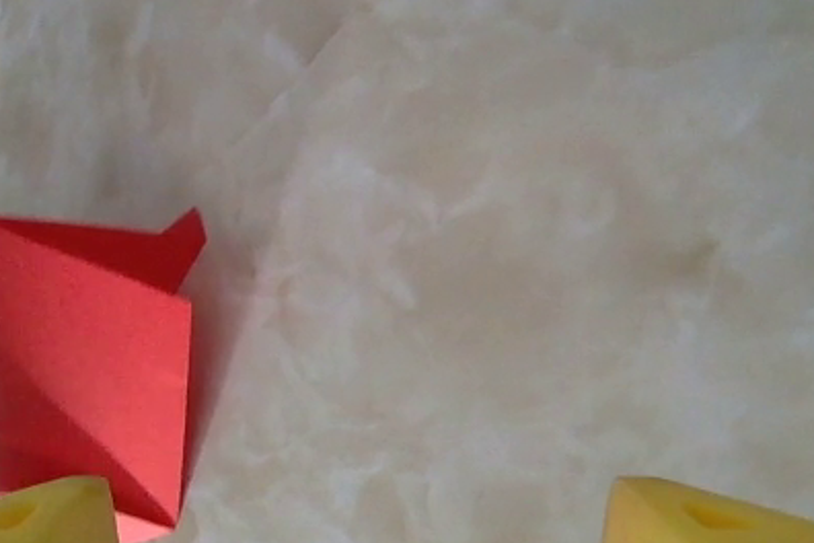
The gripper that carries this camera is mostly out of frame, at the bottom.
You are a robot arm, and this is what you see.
Query: How far apart are the jaw tips and the paper at (83, 311)? In cm, please.
Result: 21.6
